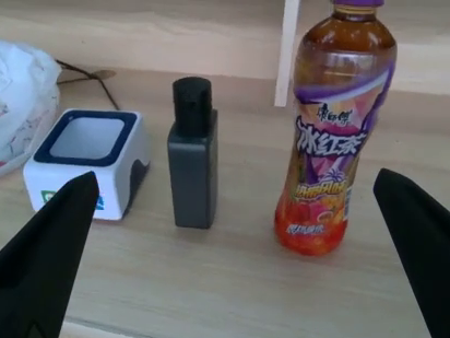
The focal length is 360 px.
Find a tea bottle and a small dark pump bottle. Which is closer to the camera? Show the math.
Tea bottle: pixel (334, 129), depth ≈ 23.9 cm
Small dark pump bottle: pixel (191, 153), depth ≈ 29.0 cm
Compare the depths: 23.9 < 29.0
Closer: tea bottle
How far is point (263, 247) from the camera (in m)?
0.33
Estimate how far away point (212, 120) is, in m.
0.31
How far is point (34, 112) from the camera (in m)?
0.47
